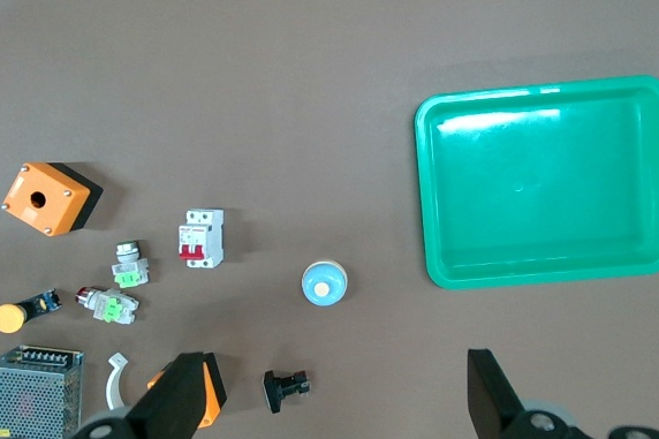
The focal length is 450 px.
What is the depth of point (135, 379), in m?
0.668
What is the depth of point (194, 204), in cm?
64.1
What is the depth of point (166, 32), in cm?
62.0
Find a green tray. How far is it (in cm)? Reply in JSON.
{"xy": [545, 180], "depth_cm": 61.6}
